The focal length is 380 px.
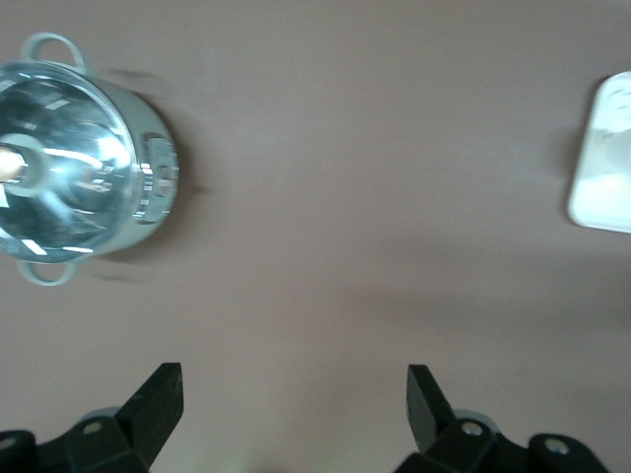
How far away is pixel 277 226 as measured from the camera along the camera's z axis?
1.955 feet

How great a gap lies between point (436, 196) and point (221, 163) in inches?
13.06

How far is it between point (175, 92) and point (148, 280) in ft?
0.976

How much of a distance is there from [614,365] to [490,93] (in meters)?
0.478

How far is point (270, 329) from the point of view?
623 millimetres

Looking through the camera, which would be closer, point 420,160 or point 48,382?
point 420,160

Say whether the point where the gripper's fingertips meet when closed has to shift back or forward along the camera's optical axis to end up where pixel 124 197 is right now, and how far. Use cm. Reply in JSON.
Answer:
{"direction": "forward", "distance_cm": 30.2}

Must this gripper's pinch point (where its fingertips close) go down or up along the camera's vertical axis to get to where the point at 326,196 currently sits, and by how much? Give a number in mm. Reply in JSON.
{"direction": "up", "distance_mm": 130}

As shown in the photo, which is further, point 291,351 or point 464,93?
point 291,351

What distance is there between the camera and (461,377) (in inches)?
24.59

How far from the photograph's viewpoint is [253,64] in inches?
22.03

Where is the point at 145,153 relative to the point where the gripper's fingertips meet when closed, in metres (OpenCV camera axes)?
(-0.205, -0.171, 0.308)

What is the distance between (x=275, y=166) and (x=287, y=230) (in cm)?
10.0

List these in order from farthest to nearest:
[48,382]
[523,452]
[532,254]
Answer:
[48,382], [532,254], [523,452]

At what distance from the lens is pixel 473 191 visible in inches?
22.75

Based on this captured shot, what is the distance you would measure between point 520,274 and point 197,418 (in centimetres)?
58.4

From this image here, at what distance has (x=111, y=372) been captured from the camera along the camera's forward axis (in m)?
0.645

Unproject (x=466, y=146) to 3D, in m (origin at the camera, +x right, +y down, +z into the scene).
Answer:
(0.221, -0.141, 0.568)

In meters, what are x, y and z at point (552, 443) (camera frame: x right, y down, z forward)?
(0.059, 0.052, 0.096)

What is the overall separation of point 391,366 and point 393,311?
0.305 ft

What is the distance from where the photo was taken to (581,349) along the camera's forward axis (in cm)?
61.0

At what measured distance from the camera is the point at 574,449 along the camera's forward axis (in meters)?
0.095

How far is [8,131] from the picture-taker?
488mm

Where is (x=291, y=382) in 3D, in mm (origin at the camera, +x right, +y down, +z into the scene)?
(-45, 237, 636)

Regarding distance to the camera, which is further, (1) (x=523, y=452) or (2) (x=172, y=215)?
(2) (x=172, y=215)

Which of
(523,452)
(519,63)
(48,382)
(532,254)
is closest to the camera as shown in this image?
(523,452)

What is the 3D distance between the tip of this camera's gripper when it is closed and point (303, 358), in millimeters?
483
